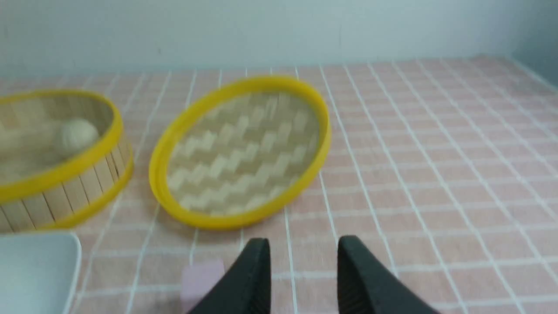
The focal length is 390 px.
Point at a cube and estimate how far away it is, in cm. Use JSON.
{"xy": [200, 279], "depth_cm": 32.8}
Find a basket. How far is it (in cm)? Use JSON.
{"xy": [65, 191], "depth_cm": 41.5}
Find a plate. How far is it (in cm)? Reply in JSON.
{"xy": [35, 270], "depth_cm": 37.9}
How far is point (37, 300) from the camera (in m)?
0.355
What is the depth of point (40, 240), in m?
0.391
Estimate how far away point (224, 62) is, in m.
0.774
